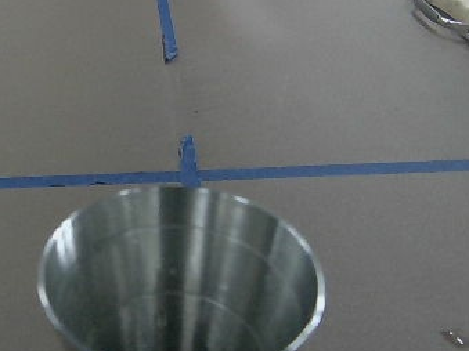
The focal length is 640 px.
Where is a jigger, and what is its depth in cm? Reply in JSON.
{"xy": [181, 300], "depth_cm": 17.8}
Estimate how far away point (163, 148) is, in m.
0.371
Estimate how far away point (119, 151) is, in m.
0.371
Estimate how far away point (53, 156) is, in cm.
36.7
